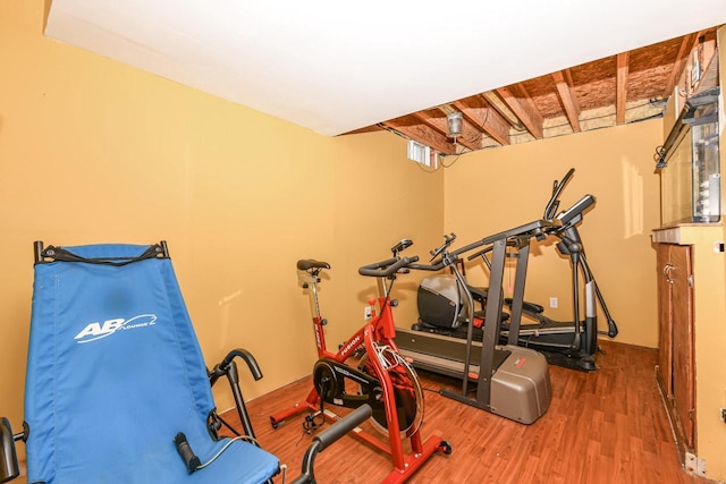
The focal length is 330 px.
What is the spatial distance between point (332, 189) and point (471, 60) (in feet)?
5.52

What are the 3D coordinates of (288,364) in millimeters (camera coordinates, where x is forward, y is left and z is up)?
(2766, 621, -1023)

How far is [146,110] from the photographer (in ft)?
6.50

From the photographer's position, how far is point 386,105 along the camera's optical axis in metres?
2.41

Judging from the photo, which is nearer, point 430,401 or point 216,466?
point 216,466

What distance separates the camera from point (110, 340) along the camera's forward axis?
1.40 m

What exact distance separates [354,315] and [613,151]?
344cm

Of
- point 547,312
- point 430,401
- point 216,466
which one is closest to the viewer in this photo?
point 216,466

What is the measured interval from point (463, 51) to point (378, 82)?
1.78 feet

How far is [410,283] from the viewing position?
4.23 m

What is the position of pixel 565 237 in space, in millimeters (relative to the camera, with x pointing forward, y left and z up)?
(3314, -2027, 45)

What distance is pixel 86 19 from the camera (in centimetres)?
150

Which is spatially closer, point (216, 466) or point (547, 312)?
point (216, 466)

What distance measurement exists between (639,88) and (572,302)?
2.35 metres

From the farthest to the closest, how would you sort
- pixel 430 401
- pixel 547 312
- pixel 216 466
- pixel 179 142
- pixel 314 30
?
pixel 547 312, pixel 430 401, pixel 179 142, pixel 314 30, pixel 216 466

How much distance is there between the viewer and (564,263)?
4023mm

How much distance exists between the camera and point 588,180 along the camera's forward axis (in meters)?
3.90

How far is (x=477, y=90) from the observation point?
7.09 feet

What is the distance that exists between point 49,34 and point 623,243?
16.5 ft

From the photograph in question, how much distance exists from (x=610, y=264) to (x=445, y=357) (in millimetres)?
2431

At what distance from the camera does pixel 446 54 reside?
176 centimetres

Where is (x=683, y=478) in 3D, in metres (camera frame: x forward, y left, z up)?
(1.70, -1.65, -1.22)

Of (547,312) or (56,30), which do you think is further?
(547,312)
